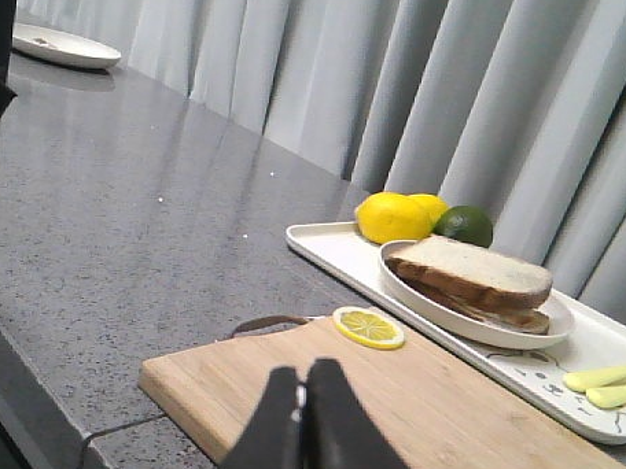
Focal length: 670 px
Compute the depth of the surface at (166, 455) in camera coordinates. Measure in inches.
14.1 inches.
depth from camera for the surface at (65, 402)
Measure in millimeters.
376 millimeters.
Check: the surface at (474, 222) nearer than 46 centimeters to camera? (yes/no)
No.
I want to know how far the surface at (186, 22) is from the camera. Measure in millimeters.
1310 millimeters.
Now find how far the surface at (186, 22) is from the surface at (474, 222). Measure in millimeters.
789 millimeters.
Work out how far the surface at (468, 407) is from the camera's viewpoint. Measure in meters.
0.462 meters.
